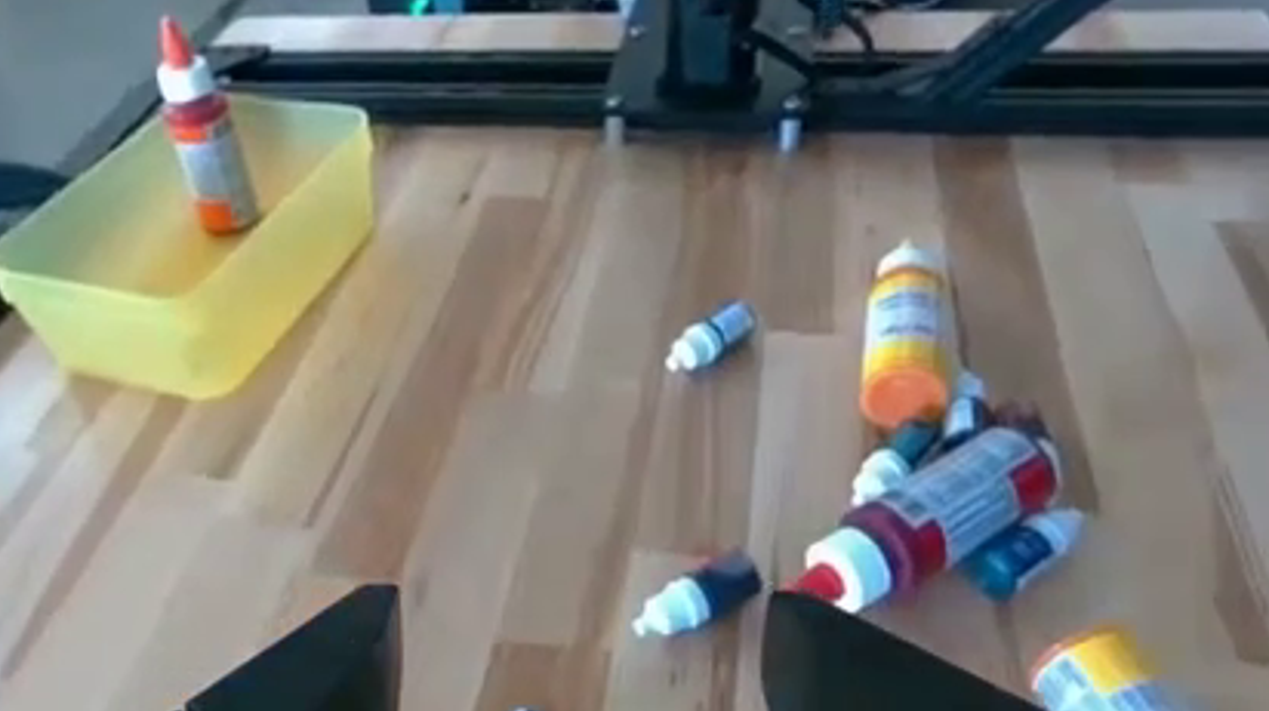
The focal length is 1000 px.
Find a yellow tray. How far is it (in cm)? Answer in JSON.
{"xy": [155, 303], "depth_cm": 43.9}
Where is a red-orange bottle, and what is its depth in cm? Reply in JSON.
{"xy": [189, 100], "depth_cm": 54.2}
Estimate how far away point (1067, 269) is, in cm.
50.0
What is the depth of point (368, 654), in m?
0.086
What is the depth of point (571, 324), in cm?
50.5
